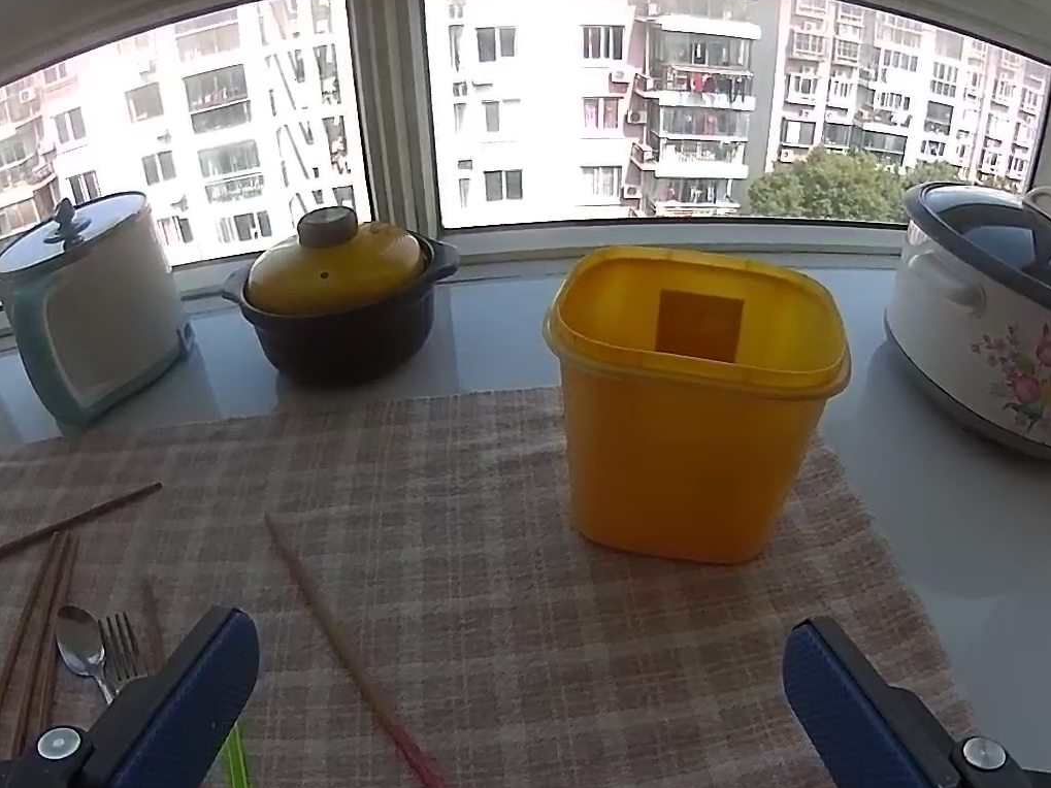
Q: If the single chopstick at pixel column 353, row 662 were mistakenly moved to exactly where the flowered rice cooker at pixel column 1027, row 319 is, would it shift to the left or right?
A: right
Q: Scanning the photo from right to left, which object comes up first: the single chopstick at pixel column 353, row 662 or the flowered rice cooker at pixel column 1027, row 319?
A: the flowered rice cooker
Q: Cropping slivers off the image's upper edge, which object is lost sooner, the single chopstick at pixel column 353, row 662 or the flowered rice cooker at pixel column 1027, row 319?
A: the flowered rice cooker
